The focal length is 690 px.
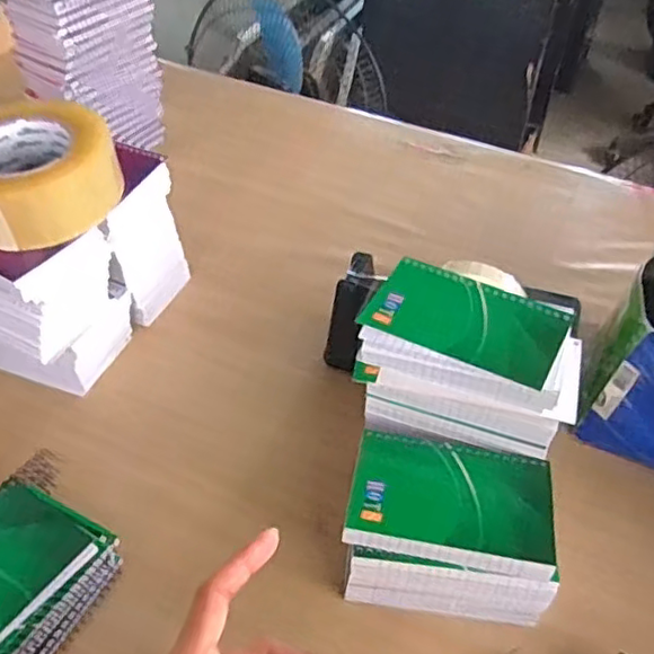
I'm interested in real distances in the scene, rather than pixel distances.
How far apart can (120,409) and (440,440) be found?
0.972 feet

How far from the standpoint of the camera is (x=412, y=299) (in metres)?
0.491

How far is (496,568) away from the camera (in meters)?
0.427

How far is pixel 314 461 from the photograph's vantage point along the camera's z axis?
56.5 centimetres

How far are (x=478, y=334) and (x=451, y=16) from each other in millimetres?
2208

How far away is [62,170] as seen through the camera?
1.774 feet

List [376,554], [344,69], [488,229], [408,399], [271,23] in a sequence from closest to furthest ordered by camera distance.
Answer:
1. [376,554]
2. [408,399]
3. [488,229]
4. [271,23]
5. [344,69]

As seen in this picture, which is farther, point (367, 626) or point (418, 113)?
point (418, 113)

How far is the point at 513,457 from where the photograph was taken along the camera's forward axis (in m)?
0.481

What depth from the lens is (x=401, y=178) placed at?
0.894 meters

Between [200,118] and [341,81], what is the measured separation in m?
1.925

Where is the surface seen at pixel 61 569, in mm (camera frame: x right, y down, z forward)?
(-162, 148, 421)

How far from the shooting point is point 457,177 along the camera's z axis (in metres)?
0.887

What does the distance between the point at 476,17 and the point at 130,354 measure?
6.869ft

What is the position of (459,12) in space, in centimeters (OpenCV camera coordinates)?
(45.1, -106.9, 235.3)

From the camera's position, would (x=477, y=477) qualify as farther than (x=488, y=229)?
No

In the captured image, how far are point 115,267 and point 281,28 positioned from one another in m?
0.793

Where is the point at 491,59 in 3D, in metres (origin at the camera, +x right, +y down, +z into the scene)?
(0.554, -0.905, 2.335)

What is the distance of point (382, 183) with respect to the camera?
2.940 feet

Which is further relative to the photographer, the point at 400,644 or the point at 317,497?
the point at 317,497

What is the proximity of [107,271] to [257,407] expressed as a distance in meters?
0.176

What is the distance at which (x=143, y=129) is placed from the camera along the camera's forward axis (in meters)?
0.903

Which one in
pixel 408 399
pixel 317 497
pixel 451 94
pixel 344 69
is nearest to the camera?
pixel 408 399
